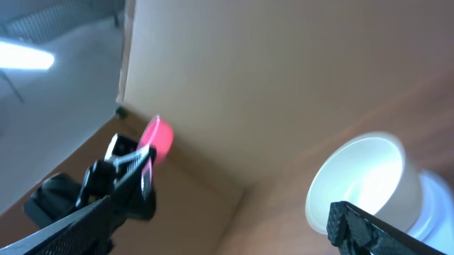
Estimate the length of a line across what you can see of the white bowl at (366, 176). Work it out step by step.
True size ≈ 15.6 cm
Edge pixels: (312, 184), (419, 180)
Apparent size = √((419 - 312)² + (184 - 180)²) = 107 px
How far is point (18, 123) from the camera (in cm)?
202.7
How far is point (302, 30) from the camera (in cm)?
55.2
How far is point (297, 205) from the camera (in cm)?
62.8
